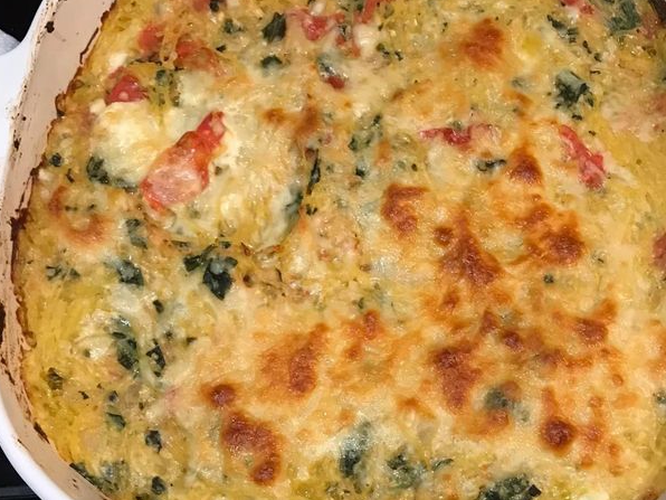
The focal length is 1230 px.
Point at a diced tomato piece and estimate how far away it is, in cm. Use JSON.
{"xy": [183, 164], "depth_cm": 41.4}
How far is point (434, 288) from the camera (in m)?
0.409
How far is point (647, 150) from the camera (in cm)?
42.8
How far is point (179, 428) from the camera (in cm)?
40.0
